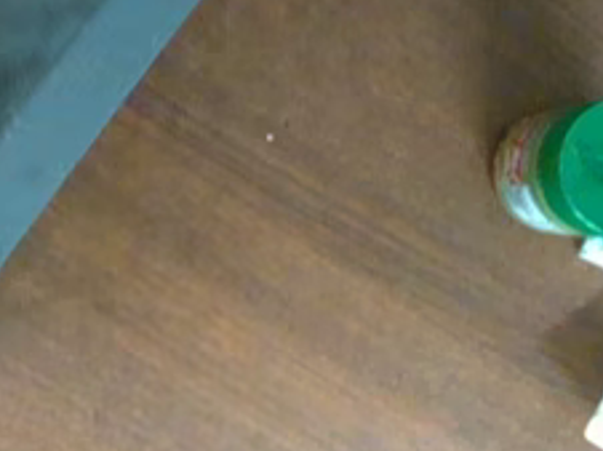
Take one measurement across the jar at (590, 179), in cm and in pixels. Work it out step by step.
True size ≈ 6.1 cm
Endpoints: (590, 105), (590, 236)
Size in the image = 236 − 105 = 131 px
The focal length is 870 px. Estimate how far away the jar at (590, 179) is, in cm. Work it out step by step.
Distance from the camera = focal length × true size / size in the image = 870 × 6.1 / 131 = 40.5 cm
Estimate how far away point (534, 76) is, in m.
0.492
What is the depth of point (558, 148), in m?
0.406
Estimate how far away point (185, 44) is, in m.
0.460
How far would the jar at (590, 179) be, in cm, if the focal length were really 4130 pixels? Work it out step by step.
Distance from the camera = focal length × true size / size in the image = 4130 × 6.1 / 131 = 192.3 cm
